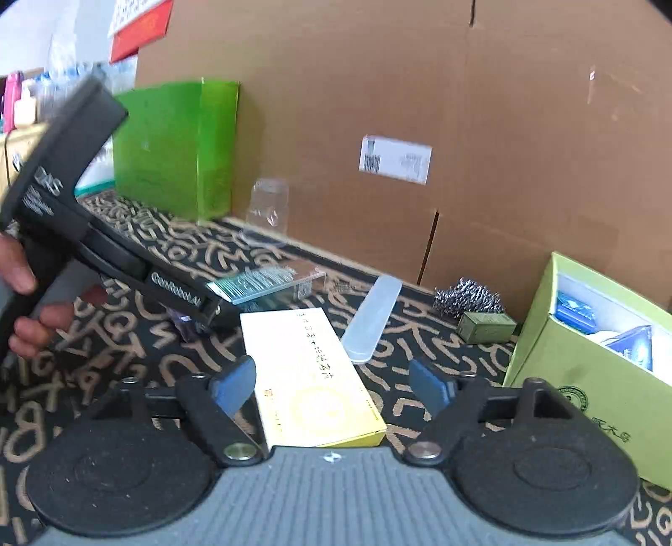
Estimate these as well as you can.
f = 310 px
Q1. Is the spot at [293, 31] out past 0.5 m from the camera?
A1. nope

Q2. how far behind the spot at [494, 496], depth-wise, is the spot at [211, 77]?
A2. 0.374 m

Q3. is the spot at [506, 51] closer than 0.1 m to the camera
A3. nope

Q4. Where along the depth axis is the spot at [369, 241], counting from the camera?
A4. 0.403 m

